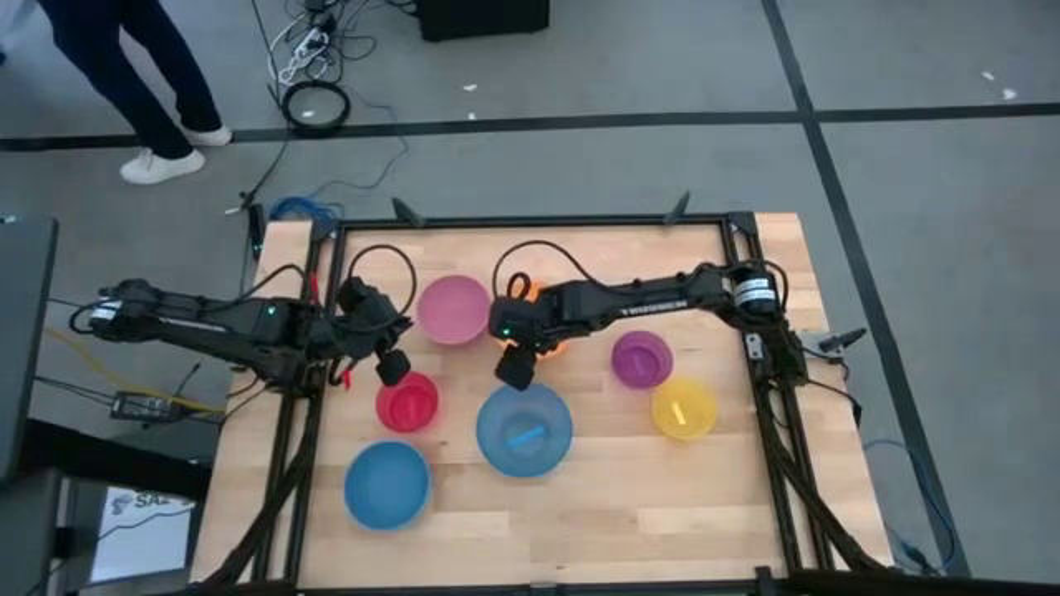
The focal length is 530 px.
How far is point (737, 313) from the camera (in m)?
0.696
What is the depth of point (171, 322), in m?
0.724
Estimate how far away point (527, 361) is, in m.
0.908
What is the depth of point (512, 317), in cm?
78.2
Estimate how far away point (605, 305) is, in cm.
73.9
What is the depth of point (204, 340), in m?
0.835
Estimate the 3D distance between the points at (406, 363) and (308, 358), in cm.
14.3
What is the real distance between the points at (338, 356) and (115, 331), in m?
0.319
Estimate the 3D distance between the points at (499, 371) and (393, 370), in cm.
17.1
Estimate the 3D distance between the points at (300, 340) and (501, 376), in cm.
31.5
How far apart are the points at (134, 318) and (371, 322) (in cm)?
31.0
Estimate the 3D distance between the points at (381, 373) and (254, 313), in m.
0.210
